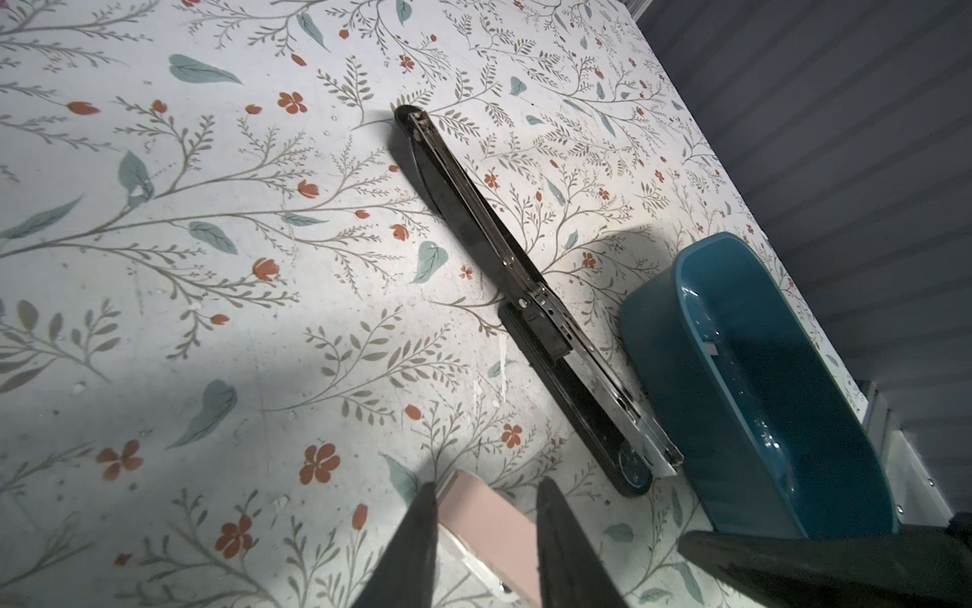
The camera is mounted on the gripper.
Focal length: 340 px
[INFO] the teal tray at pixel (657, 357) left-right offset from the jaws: 13.0 cm to the right
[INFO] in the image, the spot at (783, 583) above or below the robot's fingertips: below
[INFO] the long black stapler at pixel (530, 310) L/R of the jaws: right
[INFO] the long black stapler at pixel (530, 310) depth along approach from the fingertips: 13.4 cm
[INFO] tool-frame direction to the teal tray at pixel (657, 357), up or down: down
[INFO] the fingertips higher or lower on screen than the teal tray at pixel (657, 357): lower
